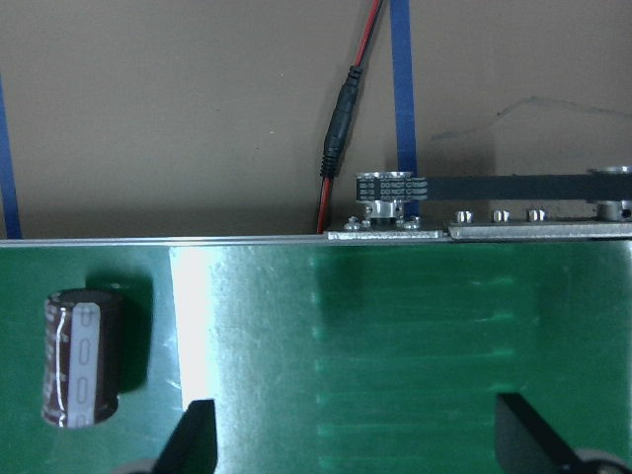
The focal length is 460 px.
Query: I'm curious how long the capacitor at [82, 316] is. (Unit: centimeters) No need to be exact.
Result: I'd say 6 centimeters.
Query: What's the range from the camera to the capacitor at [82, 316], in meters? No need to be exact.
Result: That's 0.20 meters.
